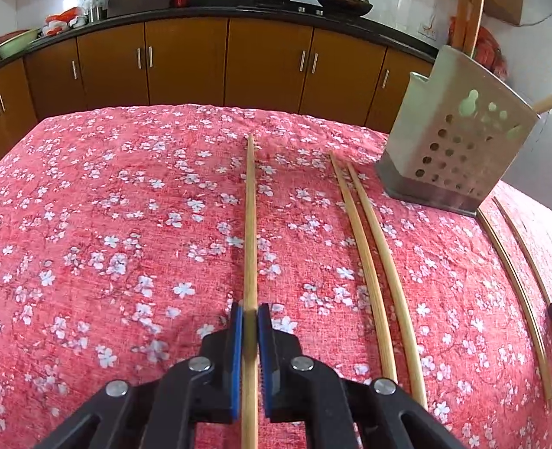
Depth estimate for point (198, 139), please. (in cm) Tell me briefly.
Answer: The camera is separated from point (198, 139) by 23.7 cm.
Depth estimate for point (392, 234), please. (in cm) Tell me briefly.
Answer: The camera is separated from point (392, 234) by 19.2 cm.
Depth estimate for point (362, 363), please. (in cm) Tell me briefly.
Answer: The camera is separated from point (362, 363) by 11.9 cm.
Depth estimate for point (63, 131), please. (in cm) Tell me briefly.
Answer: The camera is separated from point (63, 131) by 23.4 cm.
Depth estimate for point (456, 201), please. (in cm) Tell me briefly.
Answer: The camera is separated from point (456, 201) by 22.8 cm.
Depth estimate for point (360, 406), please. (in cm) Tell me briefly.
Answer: The camera is separated from point (360, 406) by 6.4 cm.
